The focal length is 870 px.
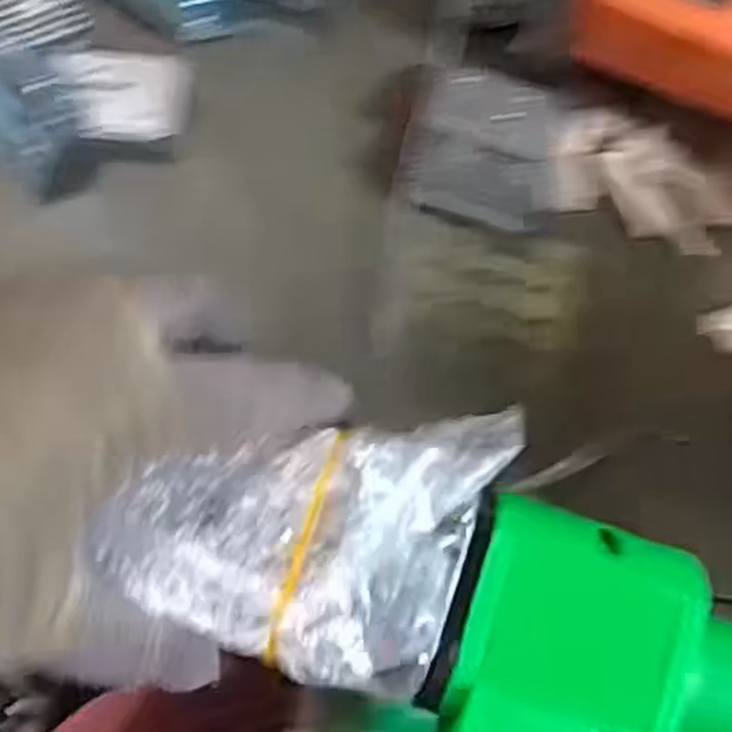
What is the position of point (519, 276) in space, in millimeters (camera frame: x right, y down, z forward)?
(54, -32, 321)

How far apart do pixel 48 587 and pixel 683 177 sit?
263 millimetres

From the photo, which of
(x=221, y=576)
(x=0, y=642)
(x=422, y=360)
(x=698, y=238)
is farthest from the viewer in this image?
(x=698, y=238)

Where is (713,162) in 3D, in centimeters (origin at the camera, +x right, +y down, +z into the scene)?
(12.5, -7.4, 33.2)

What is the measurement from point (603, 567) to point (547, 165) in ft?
0.556

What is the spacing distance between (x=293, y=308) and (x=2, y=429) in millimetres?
137

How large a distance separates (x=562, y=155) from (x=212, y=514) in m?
0.193

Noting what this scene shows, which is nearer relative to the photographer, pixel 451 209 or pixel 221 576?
pixel 221 576

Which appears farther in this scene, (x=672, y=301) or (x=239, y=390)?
(x=672, y=301)

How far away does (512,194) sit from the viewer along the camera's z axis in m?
0.322

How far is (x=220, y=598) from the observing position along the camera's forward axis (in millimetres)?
222

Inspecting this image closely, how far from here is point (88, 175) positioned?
1.010 feet

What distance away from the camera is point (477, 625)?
0.205 metres

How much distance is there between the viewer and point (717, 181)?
332 mm

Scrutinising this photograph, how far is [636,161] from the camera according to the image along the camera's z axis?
1.101ft

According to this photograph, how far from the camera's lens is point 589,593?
0.681ft

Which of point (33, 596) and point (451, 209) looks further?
point (451, 209)

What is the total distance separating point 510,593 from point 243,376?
8.1 centimetres

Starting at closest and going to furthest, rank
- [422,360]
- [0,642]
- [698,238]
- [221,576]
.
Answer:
1. [0,642]
2. [221,576]
3. [422,360]
4. [698,238]

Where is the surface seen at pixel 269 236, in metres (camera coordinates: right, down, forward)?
(-0.036, -0.048, 0.320)

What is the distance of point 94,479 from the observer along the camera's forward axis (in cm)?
19.5

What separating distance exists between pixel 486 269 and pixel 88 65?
0.537 ft

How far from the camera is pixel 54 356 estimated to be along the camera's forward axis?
187 mm
